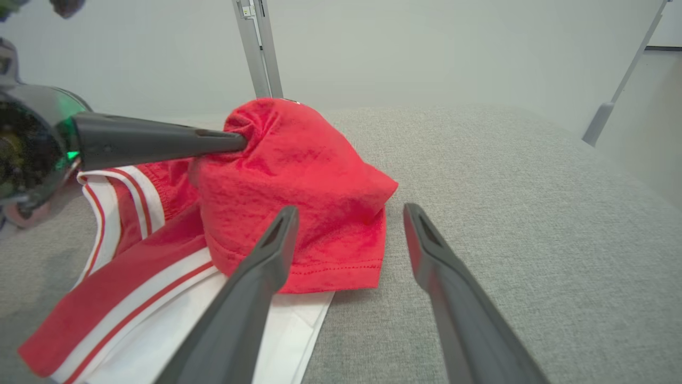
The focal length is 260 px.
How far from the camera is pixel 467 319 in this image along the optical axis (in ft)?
0.206

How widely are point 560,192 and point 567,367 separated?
16.2 cm

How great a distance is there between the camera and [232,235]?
0.149m

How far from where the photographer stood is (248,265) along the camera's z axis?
78mm

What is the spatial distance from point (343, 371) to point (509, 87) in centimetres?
83.6

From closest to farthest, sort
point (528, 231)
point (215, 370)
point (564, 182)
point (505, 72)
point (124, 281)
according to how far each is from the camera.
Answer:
point (215, 370), point (124, 281), point (528, 231), point (564, 182), point (505, 72)

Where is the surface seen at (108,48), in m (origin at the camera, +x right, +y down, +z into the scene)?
(-0.580, -0.359, 0.626)

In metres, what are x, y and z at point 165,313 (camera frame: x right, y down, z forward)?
(-0.111, 0.077, 0.163)

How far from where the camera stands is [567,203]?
23.2 centimetres

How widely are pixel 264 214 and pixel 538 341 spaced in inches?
6.98

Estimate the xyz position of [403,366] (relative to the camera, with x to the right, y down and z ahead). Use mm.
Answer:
(35, 97, 144)

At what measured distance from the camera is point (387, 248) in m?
0.197

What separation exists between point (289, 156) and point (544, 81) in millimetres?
851

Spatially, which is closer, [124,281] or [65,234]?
[124,281]

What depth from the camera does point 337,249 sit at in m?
0.168

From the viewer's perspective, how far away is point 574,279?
0.176 metres

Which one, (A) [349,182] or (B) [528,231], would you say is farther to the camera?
(B) [528,231]

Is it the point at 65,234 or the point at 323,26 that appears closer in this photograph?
the point at 65,234

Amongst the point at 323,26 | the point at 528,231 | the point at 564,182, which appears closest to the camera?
the point at 528,231

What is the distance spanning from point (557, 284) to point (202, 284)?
0.240 metres

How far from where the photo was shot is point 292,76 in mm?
702

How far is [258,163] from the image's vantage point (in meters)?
0.161

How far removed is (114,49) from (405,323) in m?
0.882
